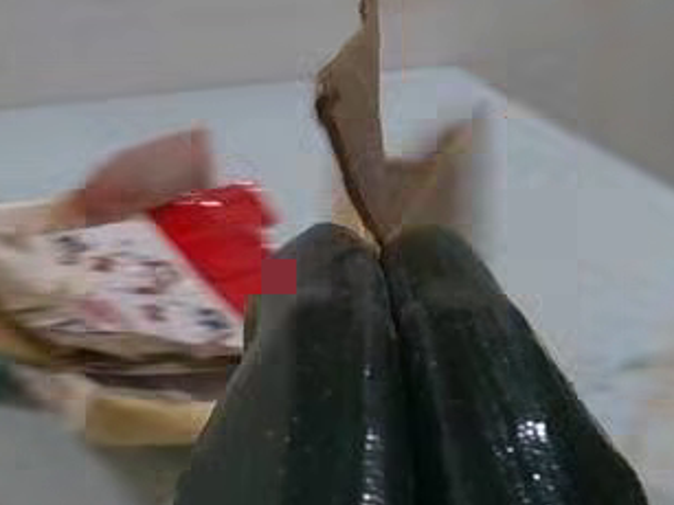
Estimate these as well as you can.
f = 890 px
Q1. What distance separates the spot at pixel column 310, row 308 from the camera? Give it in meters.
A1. Around 0.076 m

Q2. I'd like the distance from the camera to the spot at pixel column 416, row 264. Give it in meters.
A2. Around 0.089 m

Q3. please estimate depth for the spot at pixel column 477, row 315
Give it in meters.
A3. Around 0.076 m

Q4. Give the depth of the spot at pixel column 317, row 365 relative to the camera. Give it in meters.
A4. Around 0.069 m

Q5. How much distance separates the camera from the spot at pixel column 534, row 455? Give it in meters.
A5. Around 0.065 m

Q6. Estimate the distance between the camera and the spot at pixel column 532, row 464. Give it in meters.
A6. Around 0.064 m

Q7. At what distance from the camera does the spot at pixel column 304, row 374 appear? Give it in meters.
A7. Around 0.068 m

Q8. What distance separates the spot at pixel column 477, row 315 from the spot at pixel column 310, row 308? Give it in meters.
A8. Around 0.014 m

